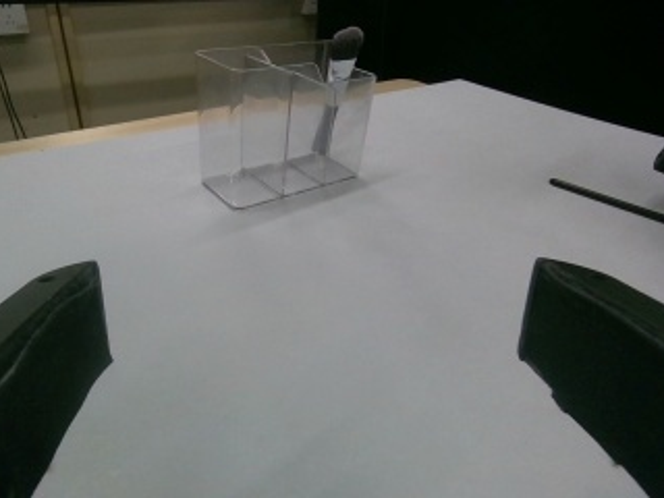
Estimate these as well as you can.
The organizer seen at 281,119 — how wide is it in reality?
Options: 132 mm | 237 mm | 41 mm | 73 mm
132 mm
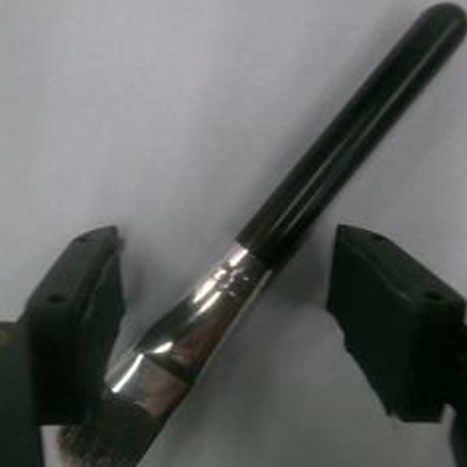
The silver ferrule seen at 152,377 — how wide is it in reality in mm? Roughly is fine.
14 mm
